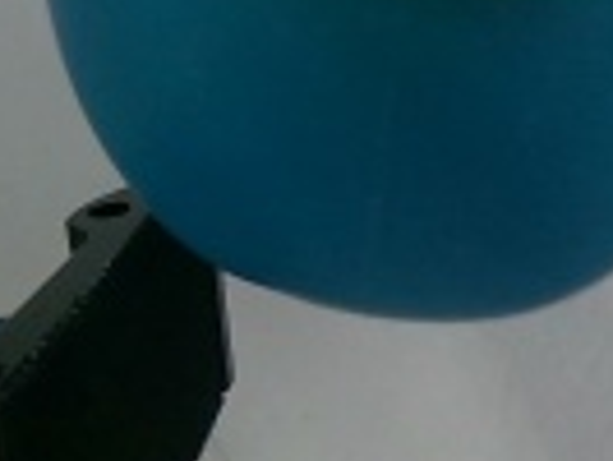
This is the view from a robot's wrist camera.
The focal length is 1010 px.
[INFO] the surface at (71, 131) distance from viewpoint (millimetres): 229
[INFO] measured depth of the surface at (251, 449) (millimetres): 229
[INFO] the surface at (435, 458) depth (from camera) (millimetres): 224
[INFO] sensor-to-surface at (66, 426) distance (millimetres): 79
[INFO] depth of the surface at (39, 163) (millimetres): 230
